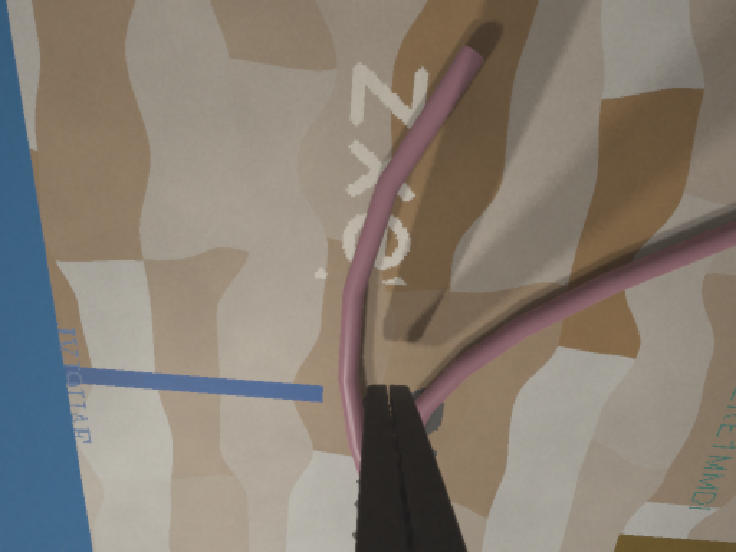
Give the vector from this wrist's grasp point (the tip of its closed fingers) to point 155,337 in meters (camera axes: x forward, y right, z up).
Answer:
(0.008, -0.073, 0.015)

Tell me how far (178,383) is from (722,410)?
0.18 meters

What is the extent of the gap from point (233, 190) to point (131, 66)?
0.132ft

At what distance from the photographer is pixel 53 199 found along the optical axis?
5.49 inches

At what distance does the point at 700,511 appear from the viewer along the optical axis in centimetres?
17.2

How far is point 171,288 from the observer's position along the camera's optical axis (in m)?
0.15

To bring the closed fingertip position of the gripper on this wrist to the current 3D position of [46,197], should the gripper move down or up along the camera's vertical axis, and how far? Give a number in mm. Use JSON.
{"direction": "up", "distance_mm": 57}

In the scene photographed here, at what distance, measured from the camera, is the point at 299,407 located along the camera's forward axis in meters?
0.16

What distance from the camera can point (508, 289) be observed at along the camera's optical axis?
0.15 meters

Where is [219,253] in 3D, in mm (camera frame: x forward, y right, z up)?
(144, -44, 7)

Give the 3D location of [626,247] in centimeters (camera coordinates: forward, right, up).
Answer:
(14.0, 7.5, 0.8)

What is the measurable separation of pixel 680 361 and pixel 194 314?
153mm

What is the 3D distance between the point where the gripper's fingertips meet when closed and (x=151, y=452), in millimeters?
89

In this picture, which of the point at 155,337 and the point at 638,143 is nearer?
the point at 638,143

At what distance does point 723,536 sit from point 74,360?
0.24 meters

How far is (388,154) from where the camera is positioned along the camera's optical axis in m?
0.13

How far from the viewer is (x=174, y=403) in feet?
0.53

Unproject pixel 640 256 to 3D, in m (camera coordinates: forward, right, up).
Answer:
(0.141, 0.079, 0.006)

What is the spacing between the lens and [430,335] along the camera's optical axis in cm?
15.1

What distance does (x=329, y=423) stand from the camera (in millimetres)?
163

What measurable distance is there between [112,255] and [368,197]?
0.258 feet

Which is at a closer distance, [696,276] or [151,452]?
[696,276]

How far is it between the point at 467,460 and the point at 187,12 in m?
0.16

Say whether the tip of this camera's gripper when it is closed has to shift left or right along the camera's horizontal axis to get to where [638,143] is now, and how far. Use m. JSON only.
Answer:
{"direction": "right", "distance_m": 0.067}
